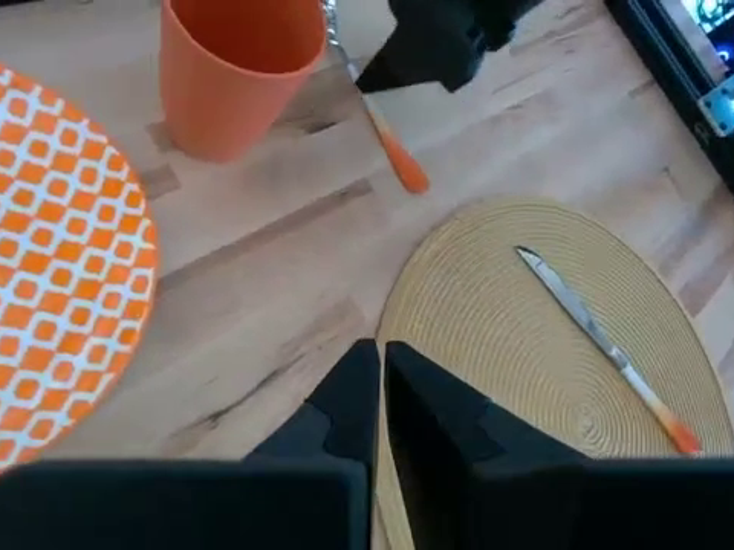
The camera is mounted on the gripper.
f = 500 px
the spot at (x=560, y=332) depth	39.6 centimetres
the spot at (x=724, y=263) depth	53.4 centimetres
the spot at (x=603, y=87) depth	53.8 centimetres
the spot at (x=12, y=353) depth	22.0 centimetres
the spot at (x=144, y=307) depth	24.3 centimetres
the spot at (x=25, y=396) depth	21.4 centimetres
